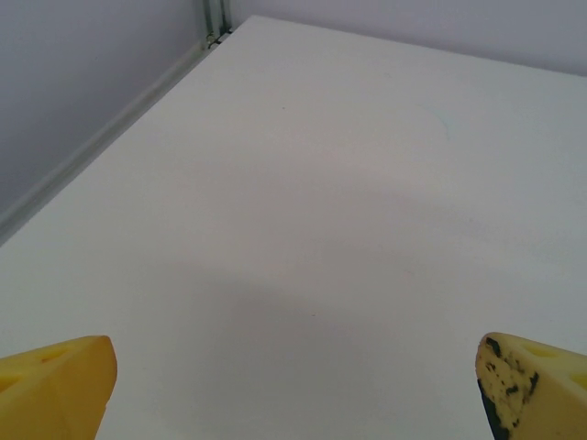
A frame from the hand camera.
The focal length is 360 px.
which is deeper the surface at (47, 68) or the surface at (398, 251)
The surface at (47, 68) lies farther out.

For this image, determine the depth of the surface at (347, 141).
About 309 mm from the camera.

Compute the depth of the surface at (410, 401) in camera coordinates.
That's 182 mm.

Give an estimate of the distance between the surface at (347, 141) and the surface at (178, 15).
They're about 301 mm apart.

